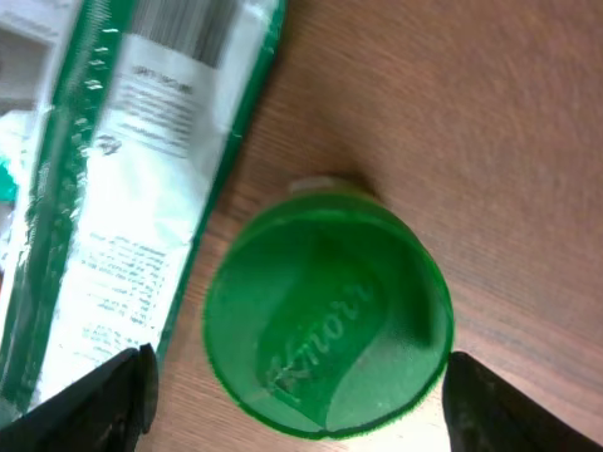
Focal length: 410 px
**Depth reading at point [461, 315]? [metres] Roughly is fine.**
0.19 m

**Which of point [52, 19] or point [525, 259] is the shorter distance from the camera?**
point [52, 19]

**Relative to point [476, 408], how far back does point [568, 178] sit? [metres] Roughly is fine.**
0.10 m

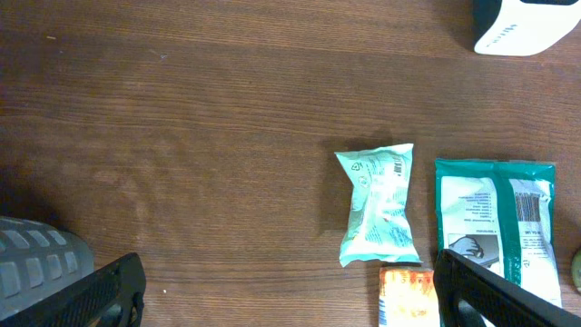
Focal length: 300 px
**Depth reading at point [514, 156]? [metres] Roughly is fine.**
0.35 m

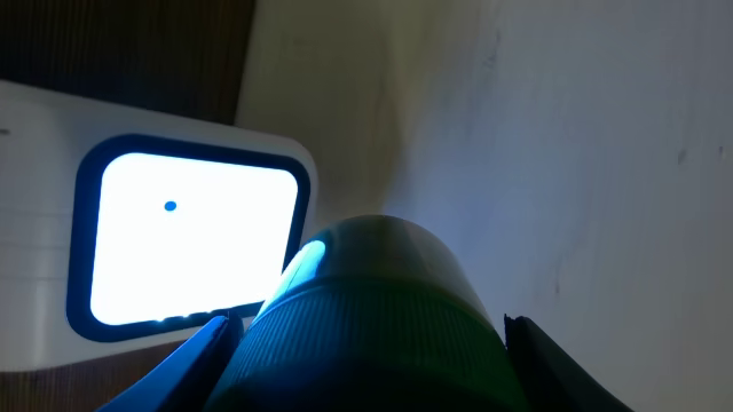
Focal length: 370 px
**Depth reading at the off-white wall @ [596, 137]? [metres] Roughly is fine.**
0.15 m

